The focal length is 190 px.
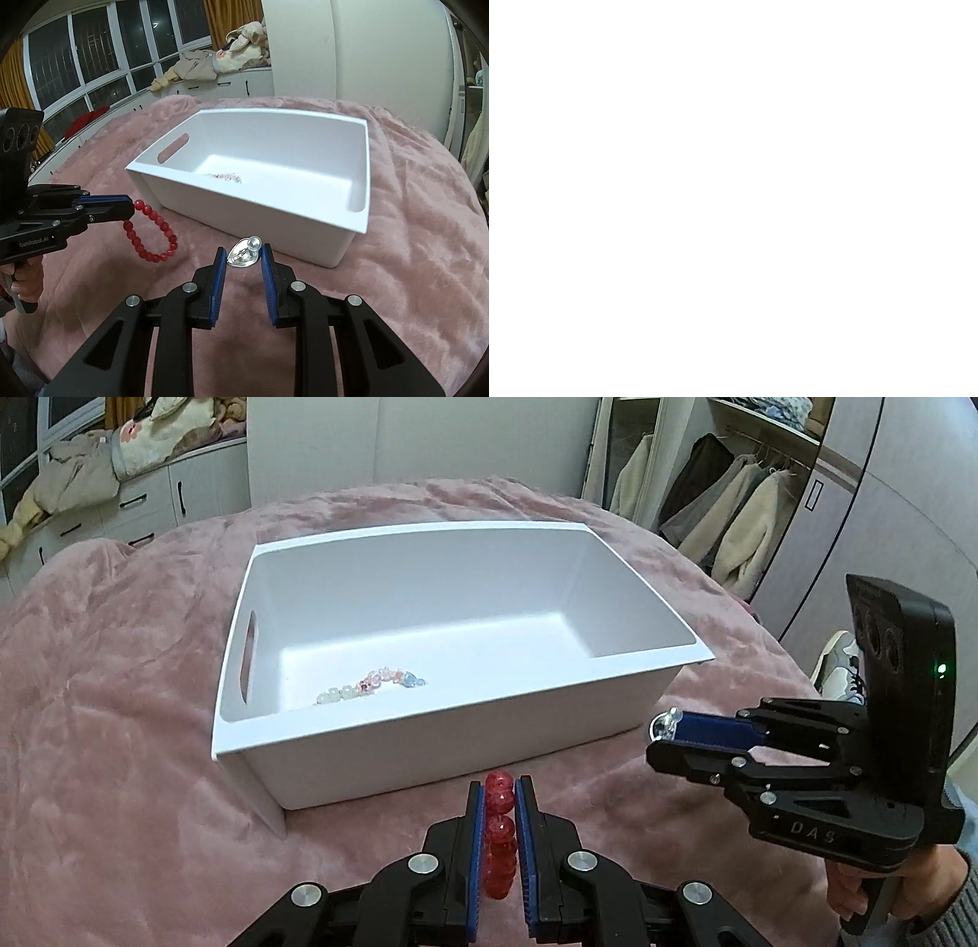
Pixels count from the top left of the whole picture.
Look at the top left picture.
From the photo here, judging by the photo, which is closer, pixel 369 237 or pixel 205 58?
pixel 369 237

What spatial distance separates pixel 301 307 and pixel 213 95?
1822 mm

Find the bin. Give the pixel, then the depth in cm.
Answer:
(305, 240), 15.7 cm

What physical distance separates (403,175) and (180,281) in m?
0.37

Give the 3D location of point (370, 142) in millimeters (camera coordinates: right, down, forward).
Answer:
(246, -118, 292)

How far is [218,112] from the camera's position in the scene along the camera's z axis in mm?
296

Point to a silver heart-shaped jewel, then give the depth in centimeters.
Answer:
(244, 258), 11.8 centimeters

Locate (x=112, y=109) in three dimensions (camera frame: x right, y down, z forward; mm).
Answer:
(-1354, -971, 1406)

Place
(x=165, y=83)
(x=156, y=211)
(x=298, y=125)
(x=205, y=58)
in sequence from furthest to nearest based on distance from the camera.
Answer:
(x=165, y=83) > (x=205, y=58) > (x=156, y=211) > (x=298, y=125)

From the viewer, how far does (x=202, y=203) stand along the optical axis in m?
0.20

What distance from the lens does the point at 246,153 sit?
332 mm

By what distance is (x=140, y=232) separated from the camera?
0.26 meters

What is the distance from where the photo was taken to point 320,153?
25.7 centimetres

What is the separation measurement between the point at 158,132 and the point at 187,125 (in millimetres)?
231

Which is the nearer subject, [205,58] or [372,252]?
[372,252]

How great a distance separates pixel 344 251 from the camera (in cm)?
14.8

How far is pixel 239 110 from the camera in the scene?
0.28 m

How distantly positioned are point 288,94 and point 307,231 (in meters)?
1.11

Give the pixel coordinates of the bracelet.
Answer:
(152, 235)

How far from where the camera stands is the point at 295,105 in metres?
0.47
